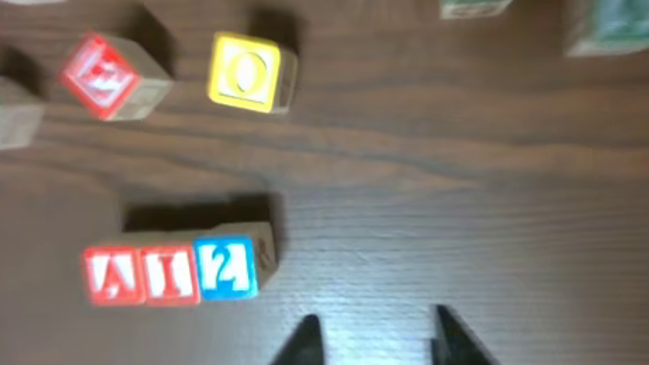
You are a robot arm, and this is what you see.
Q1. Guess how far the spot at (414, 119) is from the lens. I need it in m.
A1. 0.23 meters

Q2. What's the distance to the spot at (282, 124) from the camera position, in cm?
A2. 24 centimeters

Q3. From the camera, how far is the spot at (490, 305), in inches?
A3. 9 inches

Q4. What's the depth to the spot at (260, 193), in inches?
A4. 10 inches

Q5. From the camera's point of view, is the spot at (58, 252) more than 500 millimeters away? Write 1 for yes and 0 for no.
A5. 0

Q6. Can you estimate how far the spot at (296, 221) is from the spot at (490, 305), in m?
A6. 0.11 meters

